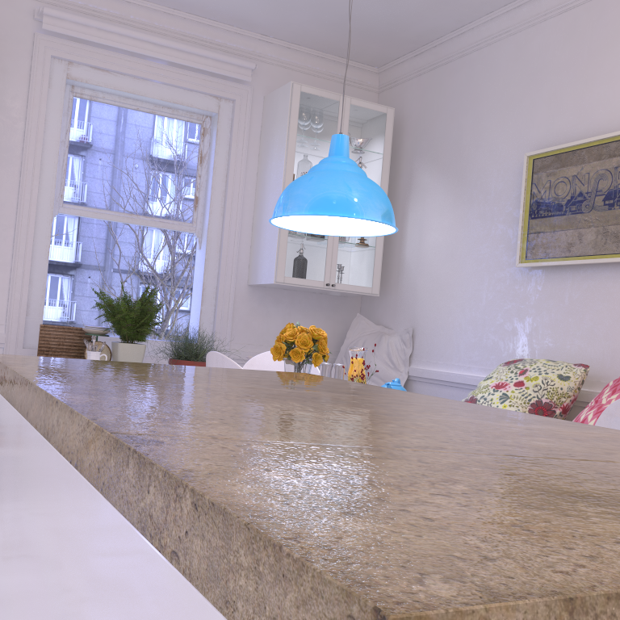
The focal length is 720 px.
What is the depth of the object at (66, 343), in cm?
408.8
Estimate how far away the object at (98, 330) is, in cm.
407.0
